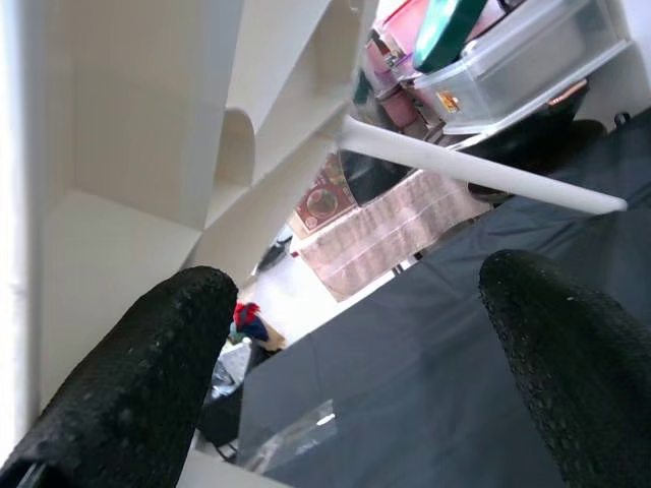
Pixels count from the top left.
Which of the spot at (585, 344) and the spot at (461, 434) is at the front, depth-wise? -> the spot at (585, 344)
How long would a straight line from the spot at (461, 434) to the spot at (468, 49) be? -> about 62.8cm
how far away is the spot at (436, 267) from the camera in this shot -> about 62.7cm
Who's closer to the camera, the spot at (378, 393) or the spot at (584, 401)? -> the spot at (584, 401)
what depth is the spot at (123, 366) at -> about 6.0cm
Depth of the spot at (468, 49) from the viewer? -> about 71.8cm
